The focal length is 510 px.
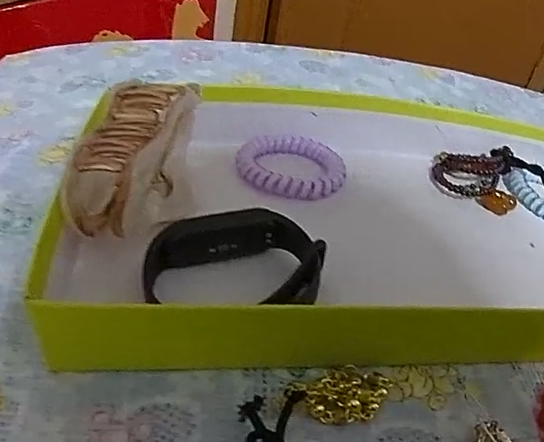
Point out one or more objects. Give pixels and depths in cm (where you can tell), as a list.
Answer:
- green tray (365,338): 15.5 cm
- pale blue coil tie (542,206)
- gold chain (348,396)
- black fitness band (230,271)
- lilac coil tie (289,167)

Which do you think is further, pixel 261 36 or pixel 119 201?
pixel 261 36

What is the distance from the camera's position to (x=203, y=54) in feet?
1.263

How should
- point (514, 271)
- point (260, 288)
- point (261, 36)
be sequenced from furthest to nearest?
1. point (261, 36)
2. point (514, 271)
3. point (260, 288)

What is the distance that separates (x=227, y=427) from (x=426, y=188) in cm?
16.9

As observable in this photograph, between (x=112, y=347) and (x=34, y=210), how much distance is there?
105 mm

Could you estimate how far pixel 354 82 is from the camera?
371 millimetres

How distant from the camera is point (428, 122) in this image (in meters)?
0.277

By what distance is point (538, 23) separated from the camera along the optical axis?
3.794ft

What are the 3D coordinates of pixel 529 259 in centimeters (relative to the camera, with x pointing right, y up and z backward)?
(12.3, -1.4, -22.5)

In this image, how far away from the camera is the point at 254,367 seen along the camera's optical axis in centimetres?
16.0

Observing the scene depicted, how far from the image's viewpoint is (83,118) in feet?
0.958

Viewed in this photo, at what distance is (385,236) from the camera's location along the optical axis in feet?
0.733

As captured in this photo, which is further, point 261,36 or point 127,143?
point 261,36

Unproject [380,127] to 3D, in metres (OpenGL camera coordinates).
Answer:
(0.058, 0.053, -0.276)

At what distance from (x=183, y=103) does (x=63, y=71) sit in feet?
0.651

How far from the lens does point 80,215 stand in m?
0.173

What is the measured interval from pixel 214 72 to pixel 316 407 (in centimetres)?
27.1
